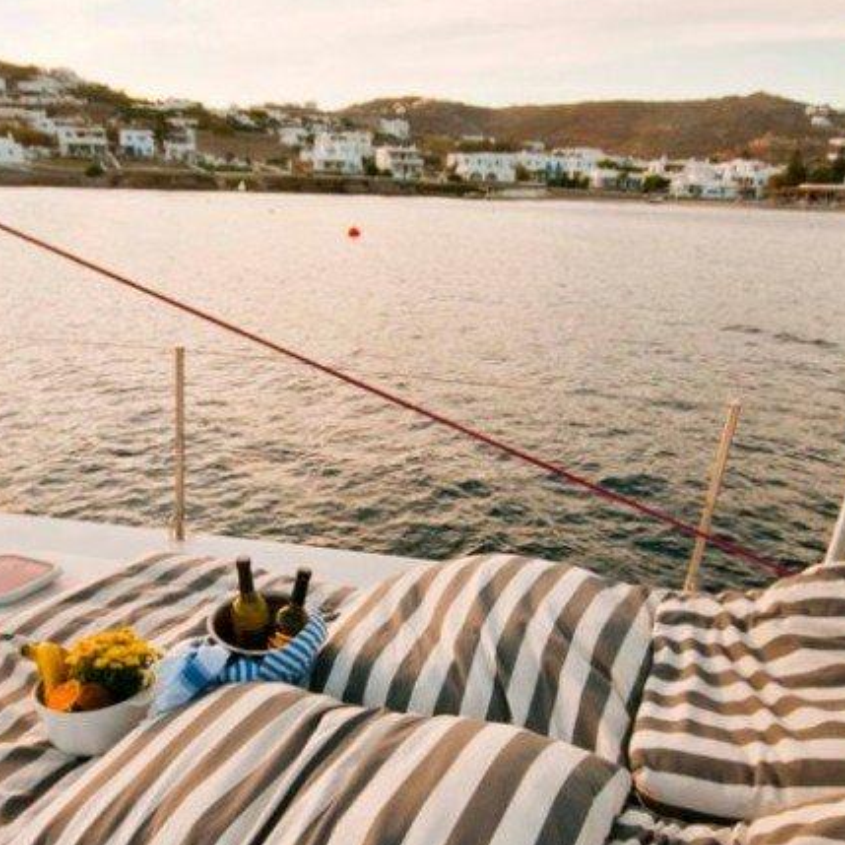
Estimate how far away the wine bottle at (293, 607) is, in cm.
217.0
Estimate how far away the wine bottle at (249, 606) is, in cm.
213.7
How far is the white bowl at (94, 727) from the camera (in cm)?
190.1
